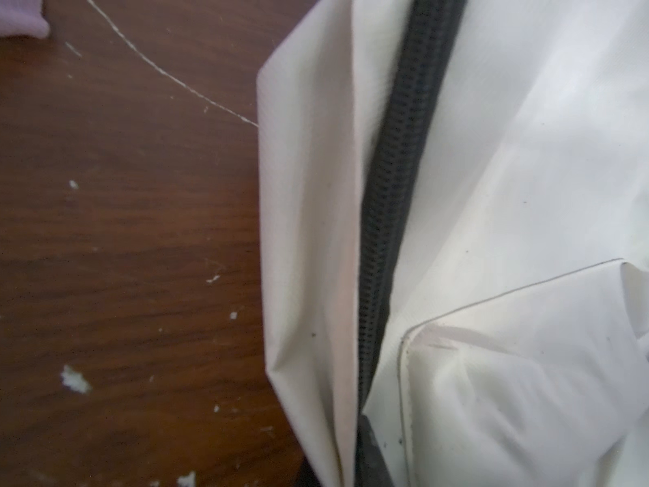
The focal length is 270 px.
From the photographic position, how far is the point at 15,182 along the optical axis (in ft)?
0.275

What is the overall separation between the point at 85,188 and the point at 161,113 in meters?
0.035

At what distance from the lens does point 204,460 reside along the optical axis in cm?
9.3

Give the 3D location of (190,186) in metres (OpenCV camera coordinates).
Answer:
(-0.049, -0.020, 0.104)

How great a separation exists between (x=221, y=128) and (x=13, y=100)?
0.190 feet

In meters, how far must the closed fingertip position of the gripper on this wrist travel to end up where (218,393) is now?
0.042

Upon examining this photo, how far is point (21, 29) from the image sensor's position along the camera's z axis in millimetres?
90

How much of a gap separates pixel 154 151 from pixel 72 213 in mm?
31

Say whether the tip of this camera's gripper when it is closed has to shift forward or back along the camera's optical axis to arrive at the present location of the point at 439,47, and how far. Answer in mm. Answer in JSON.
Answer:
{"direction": "back", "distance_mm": 32}

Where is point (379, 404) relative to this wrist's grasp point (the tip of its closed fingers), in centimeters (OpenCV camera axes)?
(1.8, 0.9, 1.6)

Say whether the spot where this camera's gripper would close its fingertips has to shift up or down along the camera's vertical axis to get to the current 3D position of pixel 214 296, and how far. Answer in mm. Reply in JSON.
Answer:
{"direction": "up", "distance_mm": 34}

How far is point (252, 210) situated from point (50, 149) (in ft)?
0.205

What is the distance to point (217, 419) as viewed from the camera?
0.315 ft

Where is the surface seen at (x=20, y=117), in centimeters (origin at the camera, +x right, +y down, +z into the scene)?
(-9.1, -3.6, 8.7)

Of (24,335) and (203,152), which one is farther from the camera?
(203,152)

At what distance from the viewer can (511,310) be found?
0.120 metres

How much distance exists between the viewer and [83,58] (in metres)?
0.097

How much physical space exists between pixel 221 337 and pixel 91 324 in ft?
0.125

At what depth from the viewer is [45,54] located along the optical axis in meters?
0.093

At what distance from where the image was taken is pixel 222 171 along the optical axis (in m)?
0.110

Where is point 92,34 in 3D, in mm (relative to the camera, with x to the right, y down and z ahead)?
(-80, -68, 100)

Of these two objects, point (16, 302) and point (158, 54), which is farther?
point (158, 54)

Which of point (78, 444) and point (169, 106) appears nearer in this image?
point (78, 444)

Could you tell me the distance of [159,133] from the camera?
10.3cm

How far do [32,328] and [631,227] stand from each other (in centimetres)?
29.0
